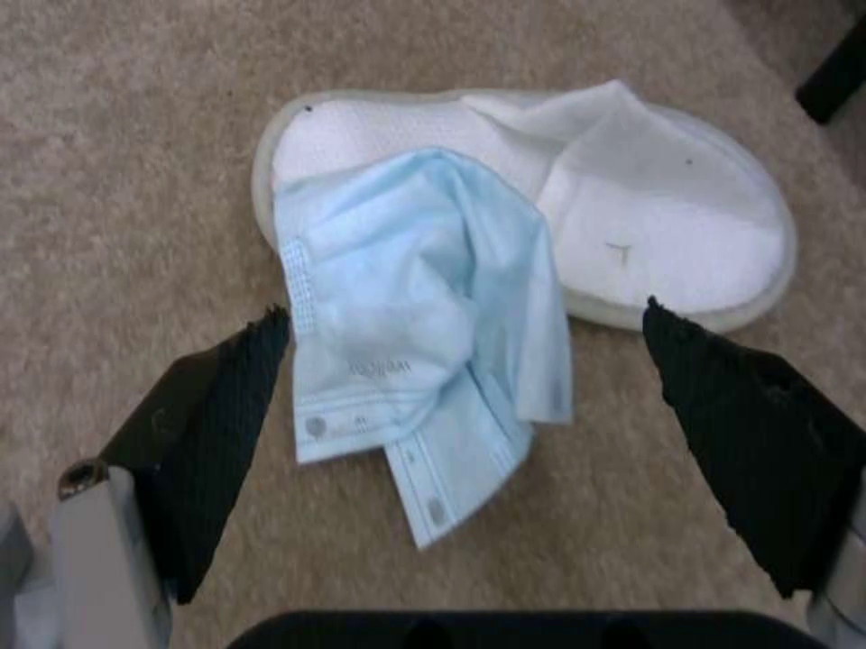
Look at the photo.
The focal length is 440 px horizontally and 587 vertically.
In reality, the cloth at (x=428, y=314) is 10 centimetres wide.
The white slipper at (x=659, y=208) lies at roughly 21 centimetres from the camera.
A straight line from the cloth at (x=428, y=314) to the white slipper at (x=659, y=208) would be 13 centimetres long.
